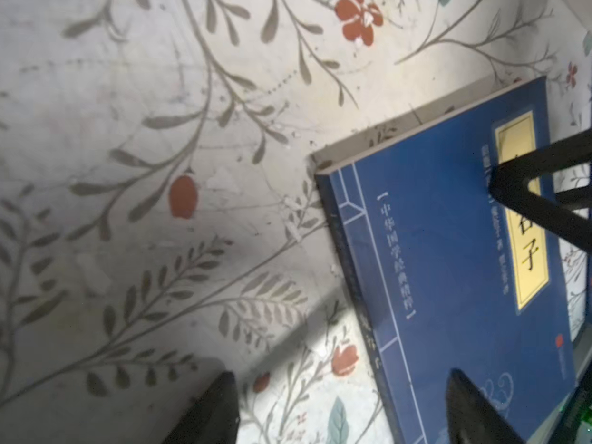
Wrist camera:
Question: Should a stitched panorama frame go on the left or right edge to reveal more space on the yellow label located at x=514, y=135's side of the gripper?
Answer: Right.

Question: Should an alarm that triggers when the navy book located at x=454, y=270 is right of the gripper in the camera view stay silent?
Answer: No.

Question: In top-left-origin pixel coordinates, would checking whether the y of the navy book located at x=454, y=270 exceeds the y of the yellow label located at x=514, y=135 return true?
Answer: Yes.

